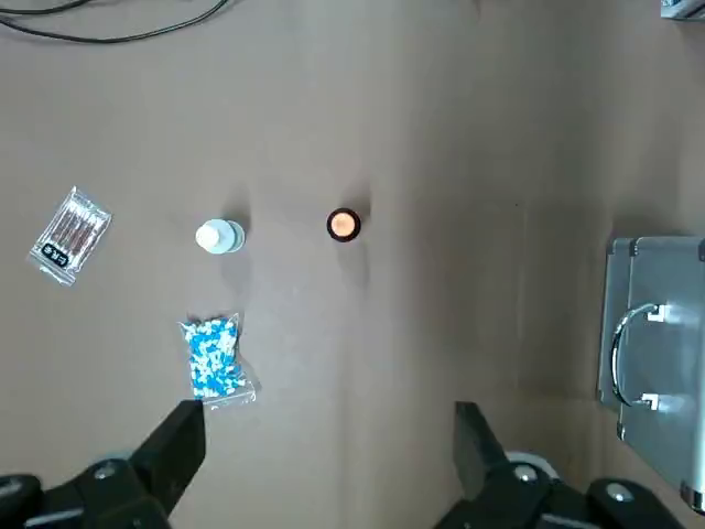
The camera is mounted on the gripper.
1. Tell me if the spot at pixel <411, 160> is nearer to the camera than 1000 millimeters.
yes
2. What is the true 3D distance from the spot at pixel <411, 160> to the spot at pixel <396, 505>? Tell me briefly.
Approximately 523 millimeters.
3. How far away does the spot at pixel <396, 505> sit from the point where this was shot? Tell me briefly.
Looks like 654 millimeters.
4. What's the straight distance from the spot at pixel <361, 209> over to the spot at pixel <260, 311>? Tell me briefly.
Close to 211 millimeters.
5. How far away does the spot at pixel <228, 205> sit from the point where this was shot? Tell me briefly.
It's roughly 622 millimeters from the lens.
